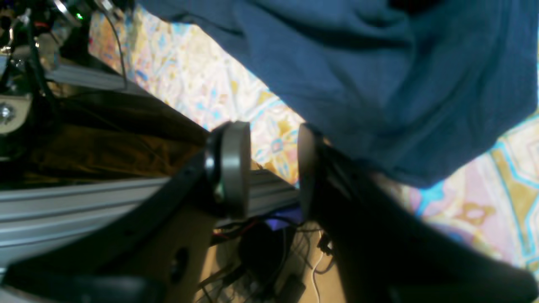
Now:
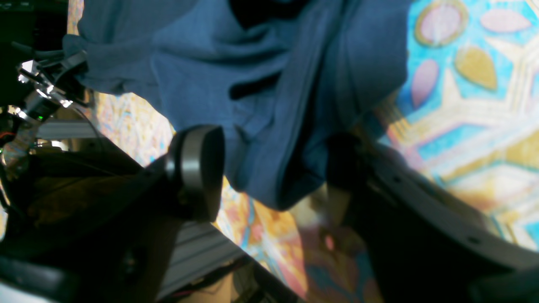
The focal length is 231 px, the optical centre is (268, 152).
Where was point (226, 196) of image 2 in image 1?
[291, 141]
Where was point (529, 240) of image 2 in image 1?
out of view
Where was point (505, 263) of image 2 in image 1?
on the gripper
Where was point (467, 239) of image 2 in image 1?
on the gripper
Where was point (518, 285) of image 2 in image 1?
on the gripper
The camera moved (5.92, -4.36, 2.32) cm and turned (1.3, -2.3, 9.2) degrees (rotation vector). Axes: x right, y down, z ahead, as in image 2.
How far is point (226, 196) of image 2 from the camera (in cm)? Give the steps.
In image 1: (291, 141)
Lens distortion: small
With the camera's turn undone = (291, 141) rotated by (-1.3, 2.3, -9.2) degrees = (299, 142)
Shift in x = 299 - 226 = 73 px
Pixels from centre = 299 - 268 = 31 px
Depth = (focal length * move right - pixels from centre * move ahead) / shift = (231 * 5.92 - 31 * 2.32) / 73 = (1367.52 - 71.92) / 73 = 1295.6 / 73 = 17.7 cm
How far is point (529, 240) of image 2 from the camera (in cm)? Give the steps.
In image 1: out of view, so can't triangulate
Depth ~ 7.5 cm
